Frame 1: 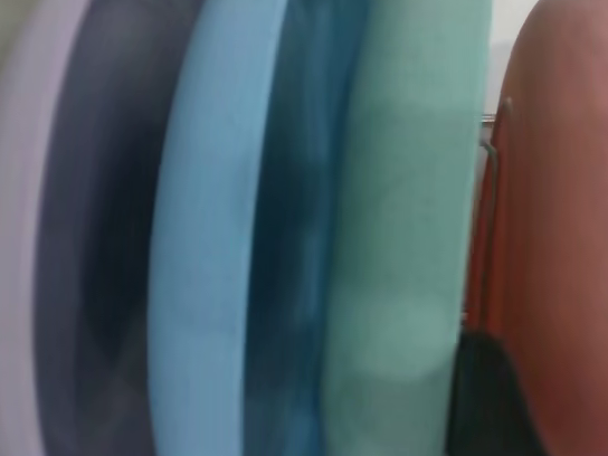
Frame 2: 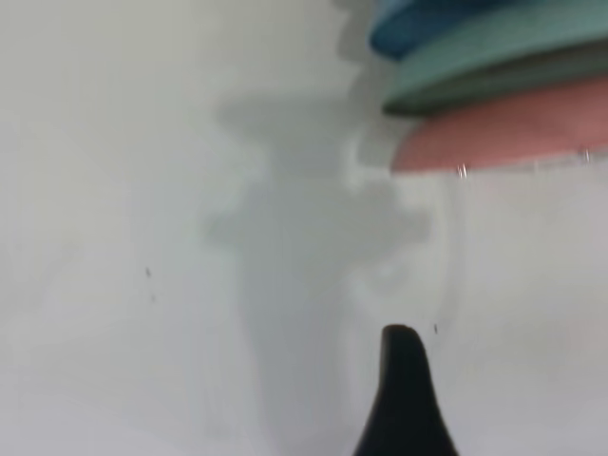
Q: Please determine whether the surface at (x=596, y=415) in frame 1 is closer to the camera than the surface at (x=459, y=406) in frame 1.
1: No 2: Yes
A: 1
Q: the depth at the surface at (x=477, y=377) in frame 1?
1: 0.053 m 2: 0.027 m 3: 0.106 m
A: 3
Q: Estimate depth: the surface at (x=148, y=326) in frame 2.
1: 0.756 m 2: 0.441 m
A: 2
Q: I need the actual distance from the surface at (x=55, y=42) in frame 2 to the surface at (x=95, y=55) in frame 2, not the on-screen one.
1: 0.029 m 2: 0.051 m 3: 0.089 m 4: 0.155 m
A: 1
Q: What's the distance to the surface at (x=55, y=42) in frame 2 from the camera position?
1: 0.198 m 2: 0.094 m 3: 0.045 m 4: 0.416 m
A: 4
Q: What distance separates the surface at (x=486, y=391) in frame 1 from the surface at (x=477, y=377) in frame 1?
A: 0.003 m.
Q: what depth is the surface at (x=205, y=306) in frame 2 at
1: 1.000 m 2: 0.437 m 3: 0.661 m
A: 2
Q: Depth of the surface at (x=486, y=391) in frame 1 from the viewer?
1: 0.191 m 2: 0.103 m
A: 2
